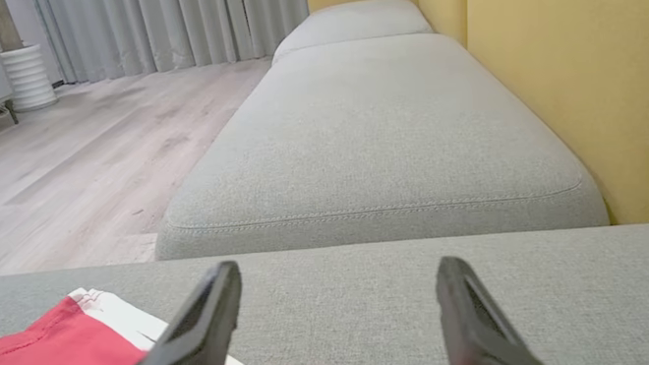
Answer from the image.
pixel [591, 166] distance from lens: 62.4 cm
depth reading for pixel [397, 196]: 56.1 cm
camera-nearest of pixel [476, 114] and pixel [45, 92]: pixel [476, 114]
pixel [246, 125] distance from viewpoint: 84.2 cm
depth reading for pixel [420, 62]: 109.9 cm
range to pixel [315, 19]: 227.8 cm
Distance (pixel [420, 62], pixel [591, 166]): 54.9 cm
